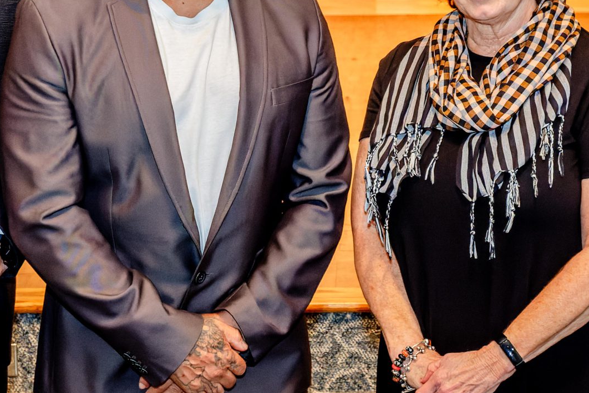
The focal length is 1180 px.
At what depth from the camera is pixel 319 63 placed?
215 cm

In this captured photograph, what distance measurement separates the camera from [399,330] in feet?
7.03

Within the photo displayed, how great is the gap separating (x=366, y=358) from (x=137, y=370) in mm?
1330

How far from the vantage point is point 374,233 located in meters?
2.22

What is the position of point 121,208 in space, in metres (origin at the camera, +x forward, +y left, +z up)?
(2.03, 0.29, -0.02)

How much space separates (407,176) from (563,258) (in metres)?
0.32

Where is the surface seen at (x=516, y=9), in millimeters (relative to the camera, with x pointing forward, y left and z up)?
(2117, -404, 339)

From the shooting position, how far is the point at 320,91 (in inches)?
84.8

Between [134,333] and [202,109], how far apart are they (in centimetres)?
40

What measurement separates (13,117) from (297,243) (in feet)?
1.75

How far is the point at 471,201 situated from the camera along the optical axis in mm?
2075

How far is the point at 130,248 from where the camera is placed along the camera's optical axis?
80.5 inches

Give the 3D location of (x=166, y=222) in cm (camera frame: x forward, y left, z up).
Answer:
(203, 22, -4)

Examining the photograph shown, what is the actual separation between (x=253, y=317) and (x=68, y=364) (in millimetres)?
339

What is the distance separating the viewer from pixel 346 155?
7.28 feet

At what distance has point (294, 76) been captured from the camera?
2094mm

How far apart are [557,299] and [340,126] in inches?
19.9

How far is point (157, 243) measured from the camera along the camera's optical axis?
2.04 metres
